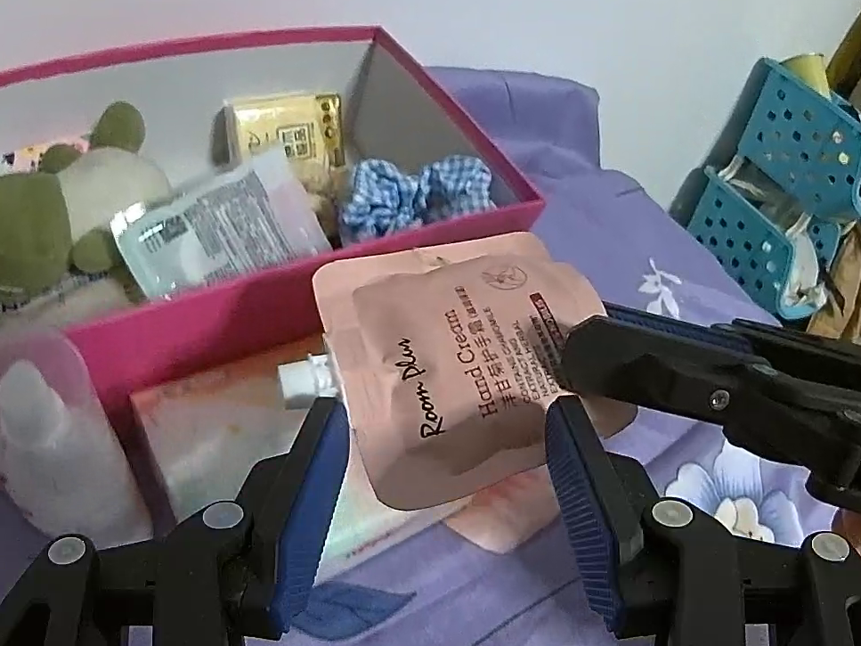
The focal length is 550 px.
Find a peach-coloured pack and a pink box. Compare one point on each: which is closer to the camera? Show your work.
Peach-coloured pack: at (444, 340), depth: about 13.8 cm
Pink box: at (400, 115), depth: about 33.6 cm
Compare the depths: 13.8 < 33.6
Closer to the camera: peach-coloured pack
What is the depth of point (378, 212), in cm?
25.6
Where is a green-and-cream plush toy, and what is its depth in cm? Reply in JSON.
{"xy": [24, 227], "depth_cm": 18.8}
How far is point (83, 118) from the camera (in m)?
0.248
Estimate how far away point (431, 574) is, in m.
0.208
